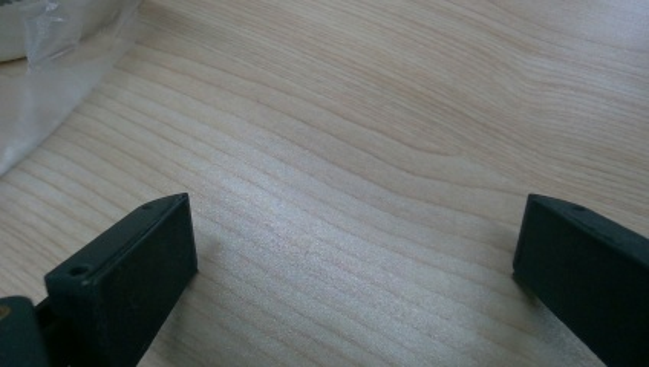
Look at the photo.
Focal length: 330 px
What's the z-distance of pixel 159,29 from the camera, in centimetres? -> I'd estimate 15.1 centimetres.
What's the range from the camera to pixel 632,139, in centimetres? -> Maybe 12.4 centimetres.
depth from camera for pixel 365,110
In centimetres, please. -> Its depth is about 13.1 centimetres.
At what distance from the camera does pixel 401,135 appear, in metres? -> Maybe 0.126 metres.
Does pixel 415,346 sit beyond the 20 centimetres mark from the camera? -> no
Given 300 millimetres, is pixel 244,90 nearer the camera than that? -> yes
